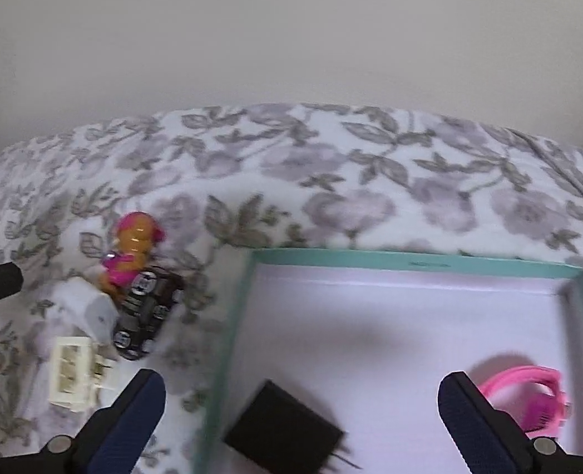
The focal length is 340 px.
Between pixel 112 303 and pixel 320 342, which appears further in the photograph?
pixel 112 303

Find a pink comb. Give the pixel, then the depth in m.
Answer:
(535, 399), 0.145 m

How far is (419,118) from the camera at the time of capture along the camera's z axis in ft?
1.089

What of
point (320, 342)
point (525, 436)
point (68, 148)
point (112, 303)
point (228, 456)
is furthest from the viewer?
point (68, 148)

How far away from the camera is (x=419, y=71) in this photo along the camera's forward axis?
31.9 cm

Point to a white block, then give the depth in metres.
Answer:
(93, 310), 0.210 metres

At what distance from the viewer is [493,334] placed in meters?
0.182

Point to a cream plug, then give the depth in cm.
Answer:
(73, 371), 19.3 cm

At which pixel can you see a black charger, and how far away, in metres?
[285, 438], 0.145 metres

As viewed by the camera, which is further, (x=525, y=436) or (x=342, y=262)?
(x=342, y=262)

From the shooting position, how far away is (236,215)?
0.285 m

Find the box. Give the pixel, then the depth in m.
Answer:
[237,327], 0.210 m

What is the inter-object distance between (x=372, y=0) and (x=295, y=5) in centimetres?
8.1

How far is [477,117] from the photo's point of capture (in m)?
0.327

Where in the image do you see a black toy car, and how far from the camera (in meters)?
(146, 313), 0.216 meters

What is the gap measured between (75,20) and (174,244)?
1.408ft

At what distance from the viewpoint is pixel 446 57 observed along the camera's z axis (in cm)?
29.8

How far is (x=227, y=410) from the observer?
7.28 inches

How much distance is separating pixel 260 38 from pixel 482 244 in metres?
0.316

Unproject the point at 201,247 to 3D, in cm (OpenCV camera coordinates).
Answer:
(-7.3, 0.8, 27.1)

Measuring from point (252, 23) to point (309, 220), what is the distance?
25.0cm

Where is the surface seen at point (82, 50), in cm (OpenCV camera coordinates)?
(-33.0, -30.6, 41.2)

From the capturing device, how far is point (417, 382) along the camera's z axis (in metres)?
0.175
